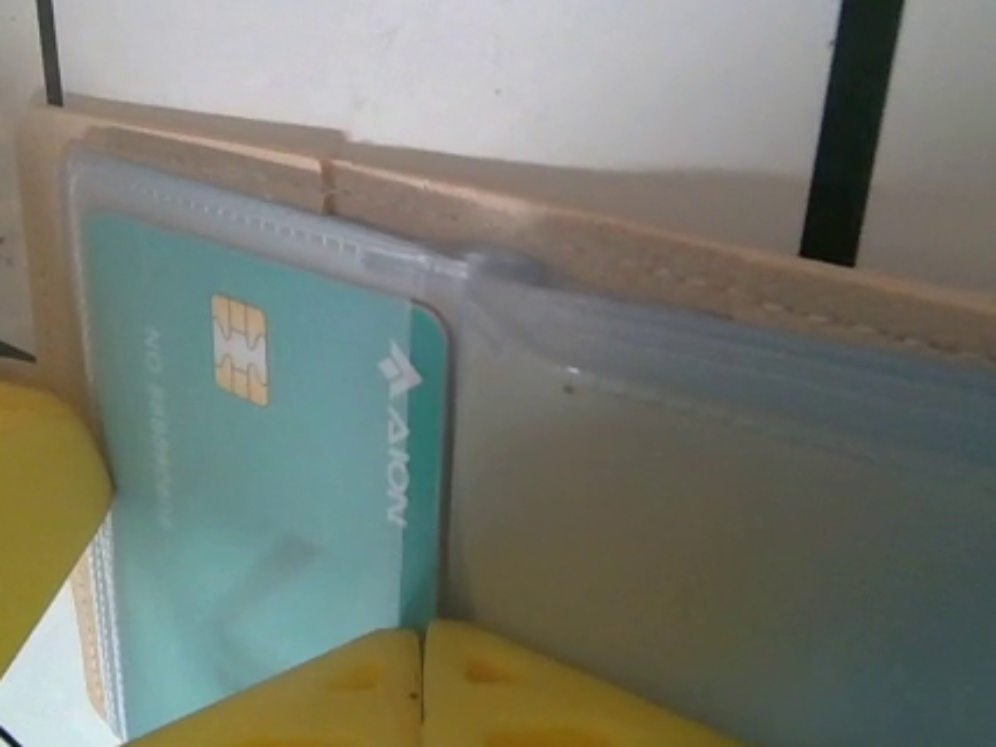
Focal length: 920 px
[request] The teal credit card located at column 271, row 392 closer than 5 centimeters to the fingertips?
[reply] Yes
